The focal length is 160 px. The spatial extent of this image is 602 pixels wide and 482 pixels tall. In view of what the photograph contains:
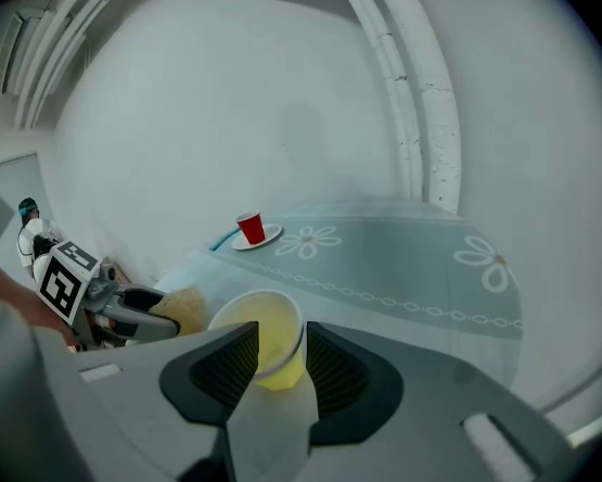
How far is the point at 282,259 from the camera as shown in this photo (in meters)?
0.34

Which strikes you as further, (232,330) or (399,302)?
(399,302)

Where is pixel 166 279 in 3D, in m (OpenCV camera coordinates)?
(-0.398, 0.116, 0.386)

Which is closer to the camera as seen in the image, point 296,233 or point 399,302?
point 399,302

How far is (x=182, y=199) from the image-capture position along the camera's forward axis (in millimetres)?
880

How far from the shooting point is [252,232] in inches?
16.42

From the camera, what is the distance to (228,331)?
0.08 m

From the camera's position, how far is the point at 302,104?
2.220 feet

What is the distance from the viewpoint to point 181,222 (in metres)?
0.94

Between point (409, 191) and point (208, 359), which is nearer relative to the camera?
point (208, 359)

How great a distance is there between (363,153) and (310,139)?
0.927 ft

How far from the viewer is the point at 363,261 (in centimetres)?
27.5

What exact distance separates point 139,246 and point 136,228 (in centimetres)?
18.1

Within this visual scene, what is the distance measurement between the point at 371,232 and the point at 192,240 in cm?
113.0

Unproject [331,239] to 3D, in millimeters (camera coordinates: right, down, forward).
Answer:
(69, -4, 368)

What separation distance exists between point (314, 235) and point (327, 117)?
673 millimetres

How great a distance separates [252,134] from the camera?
2.425 feet

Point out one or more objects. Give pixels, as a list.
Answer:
- cup (265, 333)
